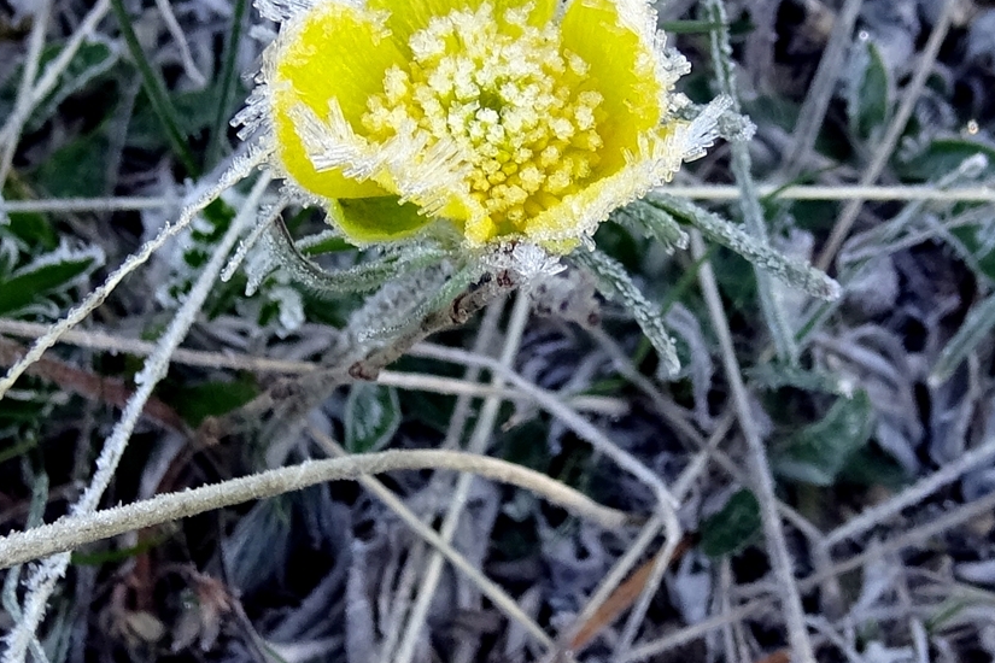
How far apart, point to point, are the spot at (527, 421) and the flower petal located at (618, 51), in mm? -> It comes to 40 mm.
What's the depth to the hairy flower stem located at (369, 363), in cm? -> About 9.5 cm.
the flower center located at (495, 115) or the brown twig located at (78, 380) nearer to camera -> The flower center, by the look of it.
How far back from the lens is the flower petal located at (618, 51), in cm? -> It's roughly 8.6 cm from the lens.
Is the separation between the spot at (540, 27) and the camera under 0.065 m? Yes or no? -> no
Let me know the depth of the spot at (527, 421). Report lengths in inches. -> About 4.7 in from the camera.
